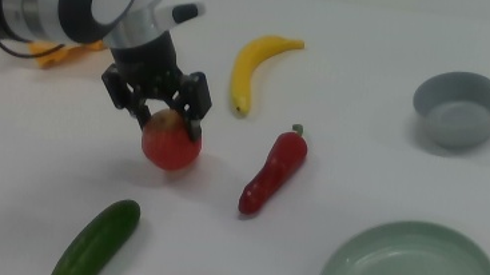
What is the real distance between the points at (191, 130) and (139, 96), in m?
0.080
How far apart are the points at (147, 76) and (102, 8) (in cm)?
16.3
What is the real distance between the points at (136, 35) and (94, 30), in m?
0.103
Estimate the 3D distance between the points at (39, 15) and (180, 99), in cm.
25.8
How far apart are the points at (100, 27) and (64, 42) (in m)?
0.041
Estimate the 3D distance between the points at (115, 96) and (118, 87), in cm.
1.4
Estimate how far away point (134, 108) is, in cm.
107.4
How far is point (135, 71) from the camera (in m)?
0.990
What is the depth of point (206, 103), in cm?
104.8
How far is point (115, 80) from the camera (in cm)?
106.2
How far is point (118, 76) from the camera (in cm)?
105.8
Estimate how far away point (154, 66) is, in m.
0.992
